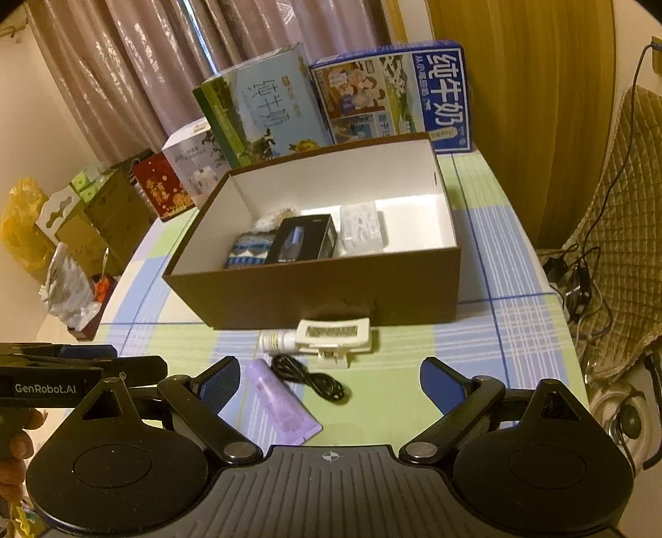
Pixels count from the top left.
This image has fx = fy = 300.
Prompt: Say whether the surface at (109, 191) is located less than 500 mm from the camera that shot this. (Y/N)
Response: N

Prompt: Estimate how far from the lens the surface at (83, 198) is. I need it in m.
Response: Approx. 1.165 m

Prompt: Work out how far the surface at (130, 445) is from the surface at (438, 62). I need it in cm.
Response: Approx. 60.4 cm

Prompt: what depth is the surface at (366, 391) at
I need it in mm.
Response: Approx. 316 mm

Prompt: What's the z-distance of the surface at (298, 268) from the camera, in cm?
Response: Approx. 29.6 cm

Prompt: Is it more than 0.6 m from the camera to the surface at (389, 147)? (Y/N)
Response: N

